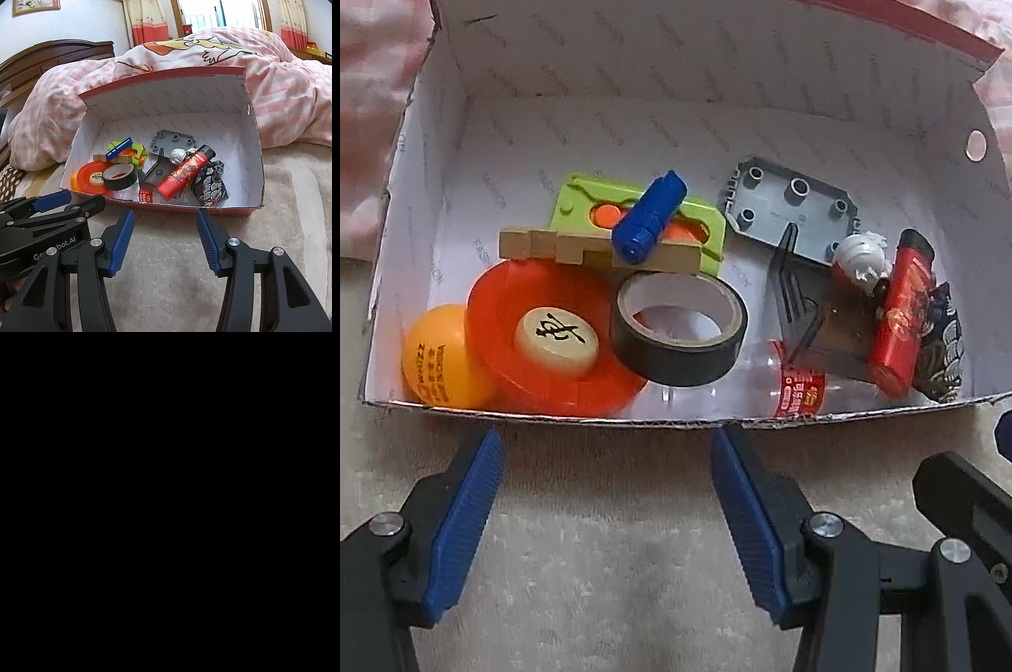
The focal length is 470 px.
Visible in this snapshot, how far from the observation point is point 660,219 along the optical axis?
0.540 feet

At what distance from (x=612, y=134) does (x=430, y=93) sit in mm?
89

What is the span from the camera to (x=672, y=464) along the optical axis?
17.5 cm

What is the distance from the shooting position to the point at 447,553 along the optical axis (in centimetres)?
7.1

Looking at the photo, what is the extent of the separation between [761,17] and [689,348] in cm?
14.9

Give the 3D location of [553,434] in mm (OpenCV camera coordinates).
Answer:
(-47, 39, 174)

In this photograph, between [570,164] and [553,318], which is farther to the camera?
[570,164]

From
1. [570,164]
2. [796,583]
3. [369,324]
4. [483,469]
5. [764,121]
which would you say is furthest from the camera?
[764,121]

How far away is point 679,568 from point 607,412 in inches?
2.56

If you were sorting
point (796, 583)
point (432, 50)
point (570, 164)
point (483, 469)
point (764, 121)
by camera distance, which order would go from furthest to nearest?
point (764, 121) → point (570, 164) → point (432, 50) → point (483, 469) → point (796, 583)

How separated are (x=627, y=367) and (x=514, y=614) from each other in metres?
0.10

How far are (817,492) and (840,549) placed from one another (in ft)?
0.36

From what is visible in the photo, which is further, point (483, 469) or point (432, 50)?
point (432, 50)

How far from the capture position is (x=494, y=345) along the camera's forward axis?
140 millimetres

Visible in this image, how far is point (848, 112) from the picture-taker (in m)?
0.23

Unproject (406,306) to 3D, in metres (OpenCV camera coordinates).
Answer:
(-0.100, -0.011, 0.153)

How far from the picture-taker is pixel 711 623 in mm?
144

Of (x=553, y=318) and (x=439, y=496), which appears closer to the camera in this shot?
(x=439, y=496)

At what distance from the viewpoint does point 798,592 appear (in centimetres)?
6.9

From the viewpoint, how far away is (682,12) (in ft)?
0.55

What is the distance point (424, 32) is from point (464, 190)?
0.08 metres

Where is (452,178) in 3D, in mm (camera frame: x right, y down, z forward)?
(-104, -75, 191)

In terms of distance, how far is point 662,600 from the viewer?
0.479ft
